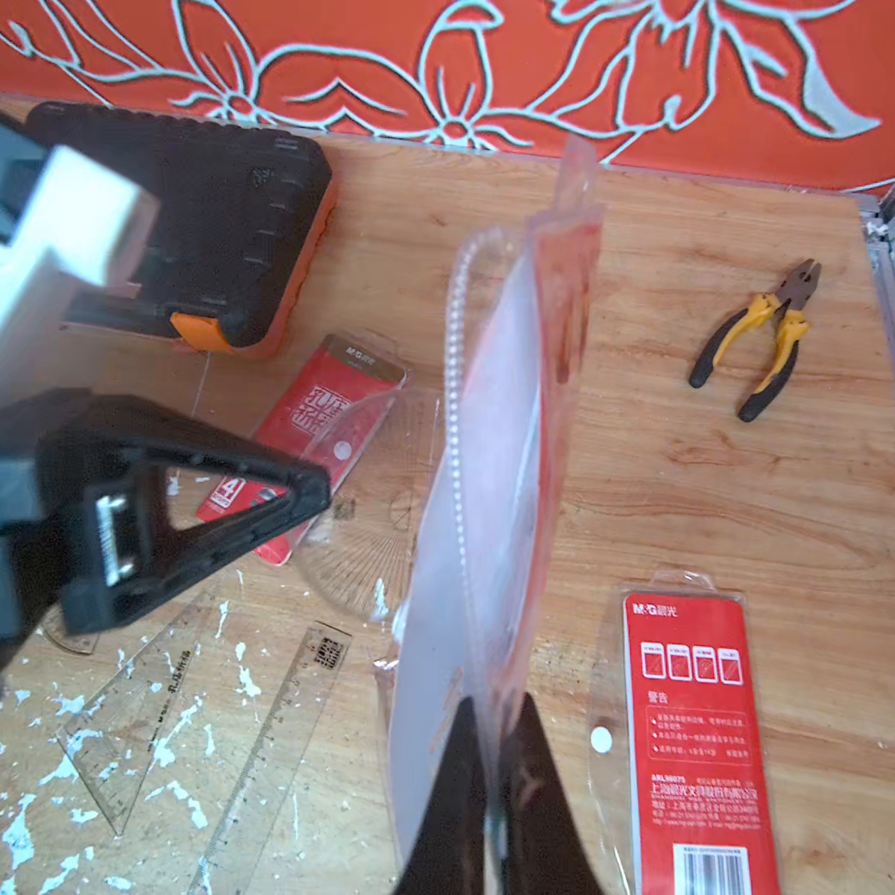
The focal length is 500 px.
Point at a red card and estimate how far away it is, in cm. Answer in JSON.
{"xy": [699, 778], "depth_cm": 28.8}
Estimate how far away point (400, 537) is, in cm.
35.0
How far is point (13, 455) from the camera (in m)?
0.133
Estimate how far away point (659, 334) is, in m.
0.423
